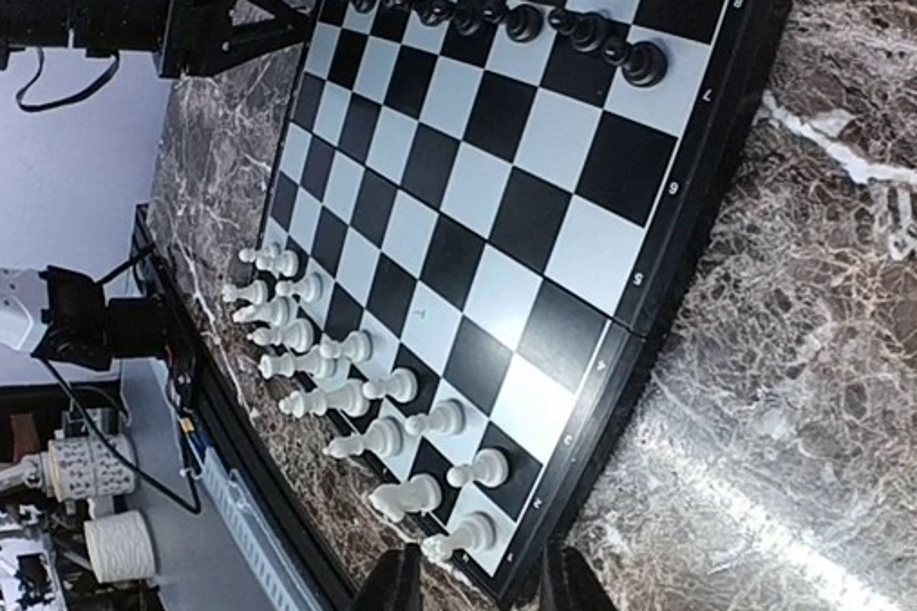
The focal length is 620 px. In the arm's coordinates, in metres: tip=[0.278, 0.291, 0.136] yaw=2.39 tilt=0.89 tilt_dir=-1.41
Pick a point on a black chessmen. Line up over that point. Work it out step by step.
Black chessmen: at (642, 60)
Where the gripper would land: (752, 430)
Error right in the picture ≈ -0.024 m
Error up in the picture ≈ 0.120 m
Picture right, in the arm's axes = (cos(yaw), sin(yaw)) = (cos(2.39), sin(2.39)) = (-0.731, 0.683)
Picture up, in the arm's axes = (-sin(yaw), cos(yaw)) = (-0.683, -0.731)
Move = error right × picture right + error up × picture up = -0.024 × (-0.731, 0.683) + 0.120 × (-0.683, -0.731) = (-0.064, -0.104) m
New position = tip + move = (0.278, 0.291) + (-0.064, -0.104) = (0.214, 0.187) m
Distance to move = √((-0.064)² + (-0.104)²) = 0.122 m
Lined up before the move (within 0.02 m)? 0.122 ≥ 0.02, so no
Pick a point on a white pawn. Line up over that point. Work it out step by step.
White pawn: at (489, 470)
Where the gripper would land: (752, 430)
Error right in the picture ≈ -0.098 m
Error up in the picture ≈ -0.024 m
Picture right, in the arm's axes = (cos(yaw), sin(yaw)) = (cos(2.39), sin(2.39)) = (-0.731, 0.683)
Picture up, in the arm's axes = (-sin(yaw), cos(yaw)) = (-0.683, -0.731)
Move = error right × picture right + error up × picture up = -0.098 × (-0.731, 0.683) + (-0.024) × (-0.683, -0.731) = (0.088, -0.049) m
New position = tip + move = (0.278, 0.291) + (0.088, -0.049) = (0.366, 0.242) m
Distance to move = √(0.088² + (-0.049)²) = 0.101 m
Lined up before the move (within 0.02 m)? 0.101 ≥ 0.02, so no
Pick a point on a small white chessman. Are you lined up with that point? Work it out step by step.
Small white chessman: at (420, 494)
Where the gripper would land: (752, 430)
Error right in the picture ≈ -0.138 m
Error up in the picture ≈ -0.043 m
Picture right, in the arm's axes = (cos(yaw), sin(yaw)) = (cos(2.39), sin(2.39)) = (-0.731, 0.683)
Picture up, in the arm's axes = (-sin(yaw), cos(yaw)) = (-0.683, -0.731)
Move = error right × picture right + error up × picture up = -0.138 × (-0.731, 0.683) + (-0.043) × (-0.683, -0.731) = (0.130, -0.063) m
New position = tip + move = (0.278, 0.291) + (0.130, -0.063) = (0.408, 0.228) m
Distance to move = √(0.130² + (-0.063)²) = 0.144 m
Lined up (within 0.02 m)? 0.144 ≥ 0.02, so no
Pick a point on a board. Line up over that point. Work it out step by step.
Board: at (498, 205)
Where the gripper would land: (752, 430)
Error right in the picture ≈ -0.096 m
Error up in the picture ≈ 0.081 m
Picture right, in the arm's axes = (cos(yaw), sin(yaw)) = (cos(2.39), sin(2.39)) = (-0.731, 0.683)
Picture up, in the arm's axes = (-sin(yaw), cos(yaw)) = (-0.683, -0.731)
Move = error right × picture right + error up × picture up = -0.096 × (-0.731, 0.683) + 0.081 × (-0.683, -0.731) = (0.015, -0.125) m
New position = tip + move = (0.278, 0.291) + (0.015, -0.125) = (0.293, 0.166) m
Distance to move = √(0.015² + (-0.125)²) = 0.126 m
Lined up before the move (within 0.02 m)? 0.126 ≥ 0.02, so no
